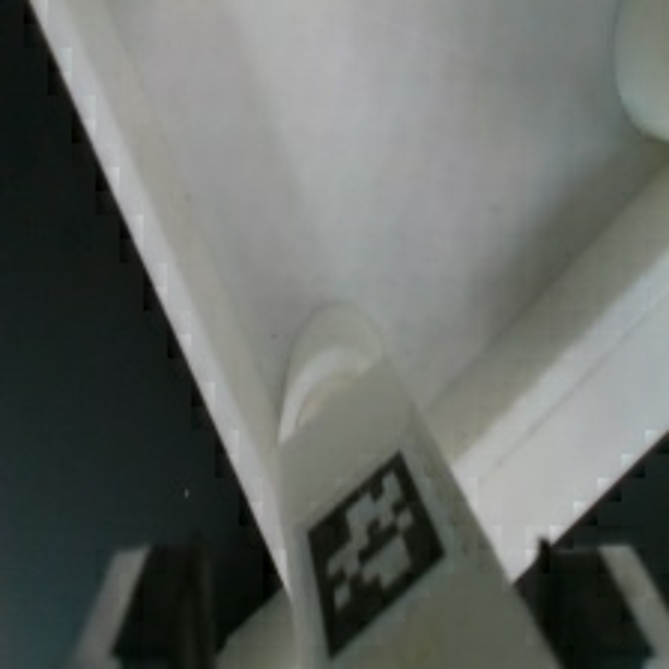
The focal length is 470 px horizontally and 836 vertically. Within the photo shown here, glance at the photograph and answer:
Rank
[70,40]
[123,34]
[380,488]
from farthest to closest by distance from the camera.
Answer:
1. [123,34]
2. [70,40]
3. [380,488]

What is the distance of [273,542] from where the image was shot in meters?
0.130

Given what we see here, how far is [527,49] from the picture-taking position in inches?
5.33

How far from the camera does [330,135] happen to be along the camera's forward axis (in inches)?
5.44

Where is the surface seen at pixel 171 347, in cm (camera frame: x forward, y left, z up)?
(14.9, 5.3, -0.3)

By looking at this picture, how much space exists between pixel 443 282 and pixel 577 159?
0.143 feet

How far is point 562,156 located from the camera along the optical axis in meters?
0.140

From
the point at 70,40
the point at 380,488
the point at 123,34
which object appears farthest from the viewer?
the point at 123,34

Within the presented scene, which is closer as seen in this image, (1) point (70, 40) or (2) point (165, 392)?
(1) point (70, 40)

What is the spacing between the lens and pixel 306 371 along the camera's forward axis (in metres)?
0.124

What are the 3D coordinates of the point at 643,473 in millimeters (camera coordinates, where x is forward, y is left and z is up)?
(158, -102, -27)

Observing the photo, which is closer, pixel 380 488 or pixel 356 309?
pixel 380 488

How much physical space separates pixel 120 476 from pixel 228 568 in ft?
0.129

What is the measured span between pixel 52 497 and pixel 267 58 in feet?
0.353

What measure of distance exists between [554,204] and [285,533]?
101 mm

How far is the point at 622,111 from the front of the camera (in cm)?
13.8

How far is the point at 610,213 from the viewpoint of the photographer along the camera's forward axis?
0.468 feet

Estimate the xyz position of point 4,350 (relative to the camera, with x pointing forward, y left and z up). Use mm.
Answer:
(149, 105, -4)

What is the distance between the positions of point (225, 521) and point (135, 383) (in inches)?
1.51

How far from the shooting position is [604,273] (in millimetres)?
131

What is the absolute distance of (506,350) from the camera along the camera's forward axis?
14.1 centimetres

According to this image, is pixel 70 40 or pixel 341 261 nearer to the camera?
pixel 70 40
